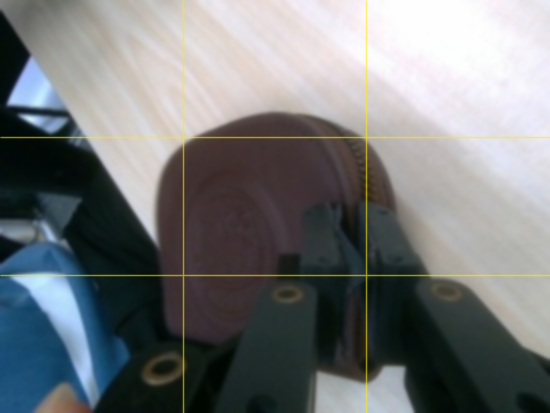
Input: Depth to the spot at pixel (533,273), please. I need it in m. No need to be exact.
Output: 0.11 meters
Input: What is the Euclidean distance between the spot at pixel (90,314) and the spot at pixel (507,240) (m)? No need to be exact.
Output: 0.22 meters
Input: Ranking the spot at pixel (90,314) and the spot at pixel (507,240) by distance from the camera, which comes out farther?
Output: The spot at pixel (90,314)
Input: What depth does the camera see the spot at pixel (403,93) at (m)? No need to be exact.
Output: 0.14 meters
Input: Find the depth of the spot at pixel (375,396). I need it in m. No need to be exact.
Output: 0.14 meters
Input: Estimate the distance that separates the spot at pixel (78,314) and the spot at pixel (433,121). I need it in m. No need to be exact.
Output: 0.22 meters
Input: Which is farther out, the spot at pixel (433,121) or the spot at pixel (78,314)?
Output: The spot at pixel (78,314)
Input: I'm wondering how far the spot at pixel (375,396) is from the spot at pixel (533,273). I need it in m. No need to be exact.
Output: 0.07 meters
